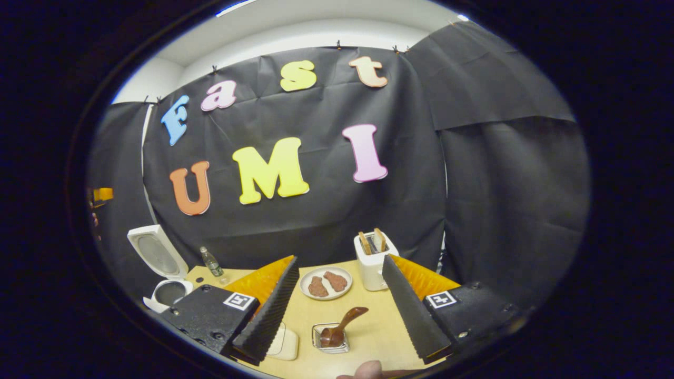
Quick one: depth of the white toaster at (373, 260)?
a: 47 cm
b: 10 cm
c: 22 cm
a
Which one is closer to the lens, the surface at (203, 139) or the small bottle at (211, 261), in this image?
a: the surface at (203, 139)
b: the small bottle at (211, 261)
b
Is the plate at (326, 283) farther from the camera than the surface at (228, 201), or is it the other way around?
a: the plate at (326, 283)
b: the surface at (228, 201)
b
Depth check: which is nearer the camera, the surface at (399, 155) or the surface at (413, 299)?
a: the surface at (399, 155)
b: the surface at (413, 299)
b
From this vantage point, how far off is the surface at (380, 207)?
a: 132 cm
b: 84 cm
b
Estimate the distance between the camera and the surface at (430, 162).
a: 81 cm
b: 54 cm
a
What distance separates the surface at (267, 187) from the camera?
a: 77 cm
b: 41 cm
a
Could you work out the distance between the white toaster at (373, 260) and the small bottle at (211, 261)?
a: 17 cm
b: 133 cm
c: 67 cm
d: 33 cm
c
